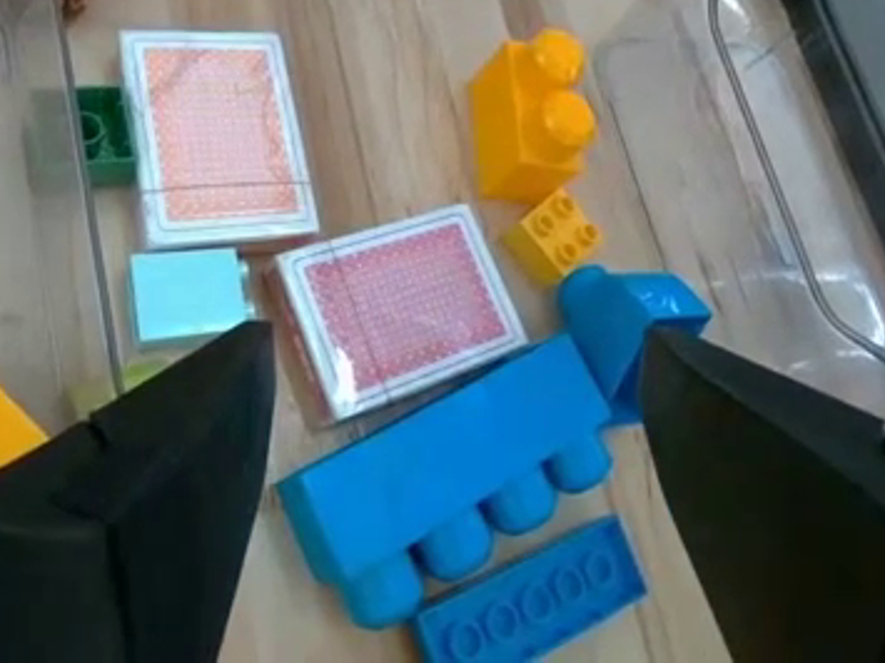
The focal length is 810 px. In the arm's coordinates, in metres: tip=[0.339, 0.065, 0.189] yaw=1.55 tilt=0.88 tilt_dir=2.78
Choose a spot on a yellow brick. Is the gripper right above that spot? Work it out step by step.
Yellow brick: at (552, 240)
Where the gripper would land: (198, 512)
Error right in the image: about 0.141 m
Error up in the image: about 0.119 m
Image right, in the arm's axes = (cos(yaw), sin(yaw)) = (cos(1.55), sin(1.55)) = (0.021, 1.000)
Image up, in the arm's axes = (-sin(yaw), cos(yaw)) = (-1.000, 0.021)
Move = error right * image right + error up * image up = 0.141 * (0.021, 1.000) + 0.119 * (-1.000, 0.021) = (-0.116, 0.143) m
Target = tip + move = (0.339, 0.065) + (-0.116, 0.143) = (0.223, 0.208) m
Length of the move = sqrt((-0.116)^2 + 0.143^2) = 0.184 m
Lined up (within 0.02 m)? 0.184 >= 0.02, so no
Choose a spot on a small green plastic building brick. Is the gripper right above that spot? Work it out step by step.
Small green plastic building brick: at (103, 113)
Where the gripper would land: (198, 512)
Error right in the image: about -0.053 m
Error up in the image: about 0.140 m
Image right, in the arm's axes = (cos(yaw), sin(yaw)) = (cos(1.55), sin(1.55)) = (0.021, 1.000)
Image up, in the arm's axes = (-sin(yaw), cos(yaw)) = (-1.000, 0.021)
Move = error right * image right + error up * image up = -0.053 * (0.021, 1.000) + 0.140 * (-1.000, 0.021) = (-0.141, -0.050) m
Target = tip + move = (0.339, 0.065) + (-0.141, -0.050) = (0.198, 0.015) m
Length of the move = sqrt((-0.141)^2 + (-0.050)^2) = 0.150 m
Lined up (within 0.02 m)? 0.150 >= 0.02, so no
